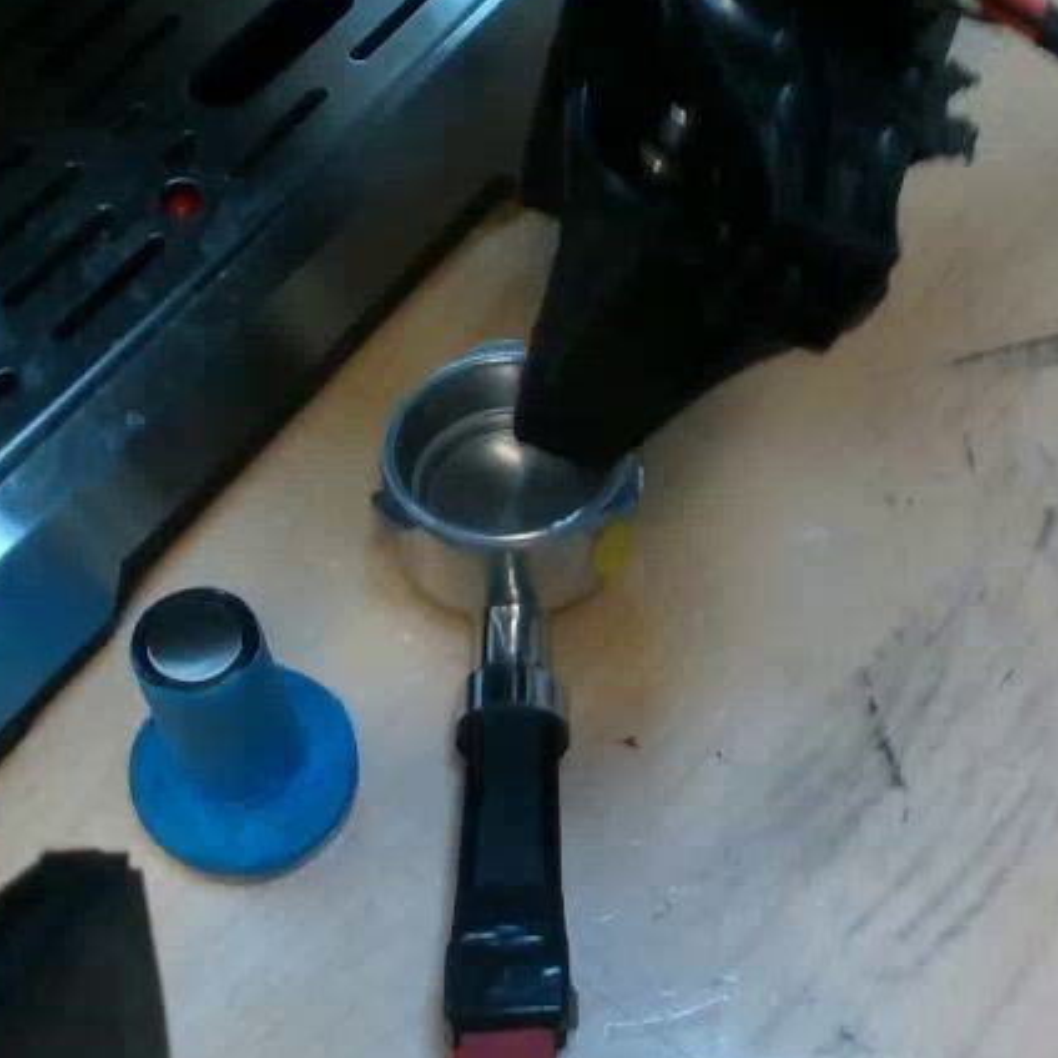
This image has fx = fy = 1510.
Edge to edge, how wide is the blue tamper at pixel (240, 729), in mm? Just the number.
48
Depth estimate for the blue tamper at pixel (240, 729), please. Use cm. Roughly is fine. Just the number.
30
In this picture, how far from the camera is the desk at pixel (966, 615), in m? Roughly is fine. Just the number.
0.38
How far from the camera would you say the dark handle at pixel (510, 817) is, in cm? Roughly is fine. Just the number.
32
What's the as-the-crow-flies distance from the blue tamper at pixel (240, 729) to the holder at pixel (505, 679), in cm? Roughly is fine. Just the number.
6
